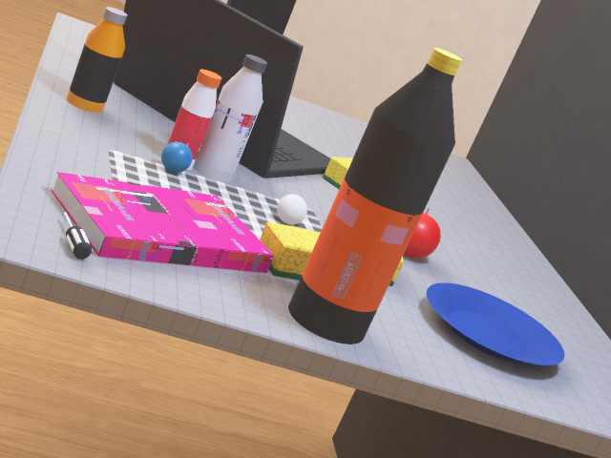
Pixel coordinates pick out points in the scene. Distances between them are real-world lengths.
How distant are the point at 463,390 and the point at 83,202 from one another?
17.46 inches

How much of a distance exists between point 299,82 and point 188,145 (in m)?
3.752

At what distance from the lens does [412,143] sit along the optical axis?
1.043m

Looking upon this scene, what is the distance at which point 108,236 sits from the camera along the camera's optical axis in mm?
1077

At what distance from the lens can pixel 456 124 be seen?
476.8 cm

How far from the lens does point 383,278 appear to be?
43.45 inches

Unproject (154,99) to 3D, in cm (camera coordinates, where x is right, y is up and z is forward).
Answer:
(-22.5, 19.2, 160.5)

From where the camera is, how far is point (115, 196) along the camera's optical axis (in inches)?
46.40

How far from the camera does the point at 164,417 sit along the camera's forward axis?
7.160 ft

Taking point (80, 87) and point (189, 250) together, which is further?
point (80, 87)

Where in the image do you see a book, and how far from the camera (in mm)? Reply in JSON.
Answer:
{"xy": [159, 224], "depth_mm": 1155}

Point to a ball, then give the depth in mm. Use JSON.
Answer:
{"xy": [291, 209], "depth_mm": 1361}

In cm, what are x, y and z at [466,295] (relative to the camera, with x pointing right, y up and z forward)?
(20.3, -8.4, 136.1)

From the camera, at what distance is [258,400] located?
239.3 cm

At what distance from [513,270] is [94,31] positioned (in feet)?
2.245

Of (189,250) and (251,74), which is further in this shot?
(251,74)

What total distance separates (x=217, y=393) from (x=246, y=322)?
1.304 meters

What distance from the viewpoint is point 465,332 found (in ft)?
4.181

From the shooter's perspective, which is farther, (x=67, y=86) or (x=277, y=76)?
(x=67, y=86)
